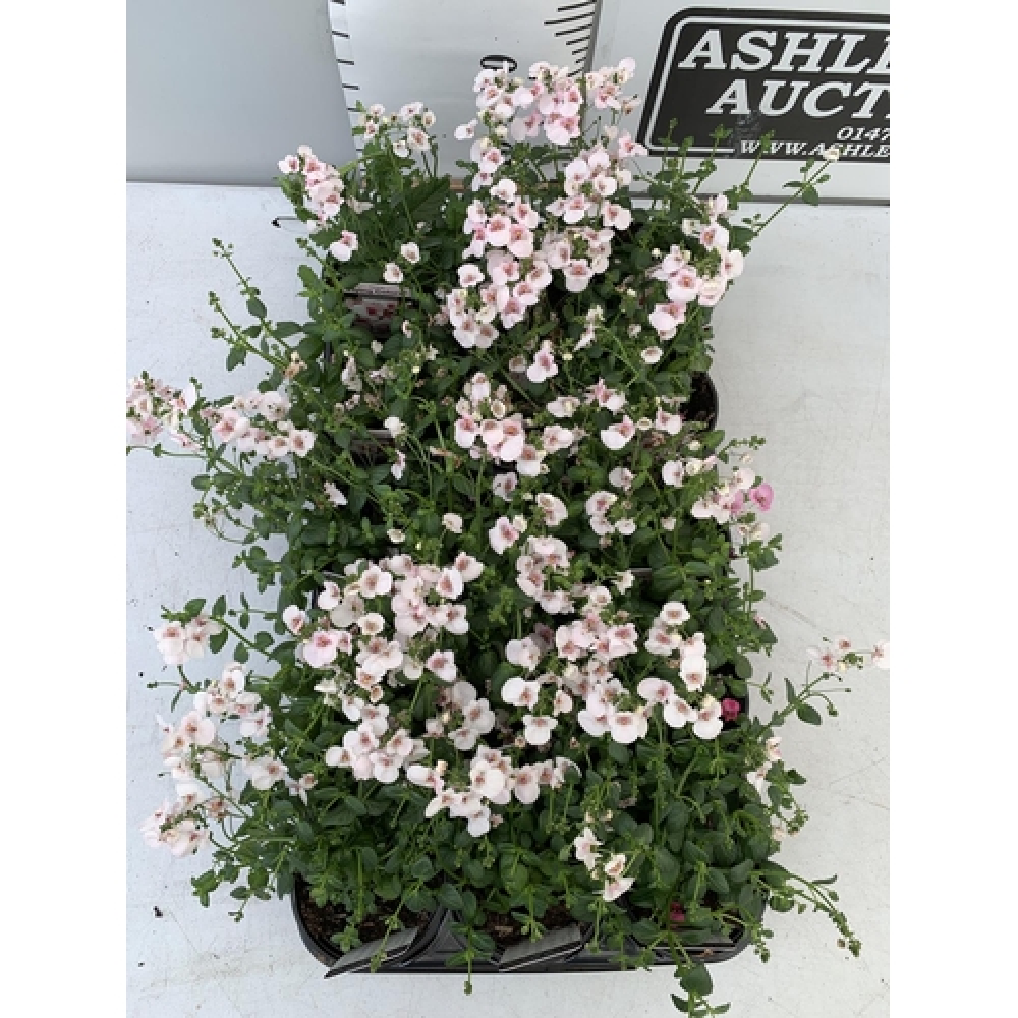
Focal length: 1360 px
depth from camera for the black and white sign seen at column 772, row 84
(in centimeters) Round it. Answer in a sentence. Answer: The distance between the lens and the black and white sign seen at column 772, row 84 is 115 cm.
